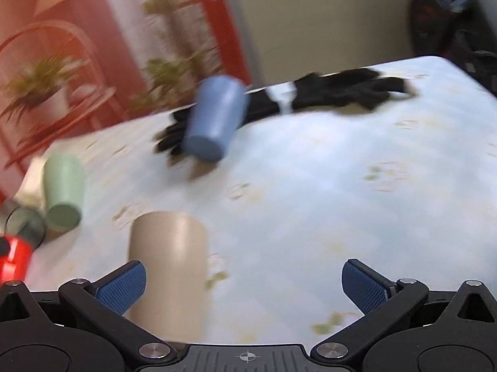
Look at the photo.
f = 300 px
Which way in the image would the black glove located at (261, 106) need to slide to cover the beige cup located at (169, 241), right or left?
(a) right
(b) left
(b)
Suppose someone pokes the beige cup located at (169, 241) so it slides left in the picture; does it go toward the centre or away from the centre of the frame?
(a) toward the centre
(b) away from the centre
(b)
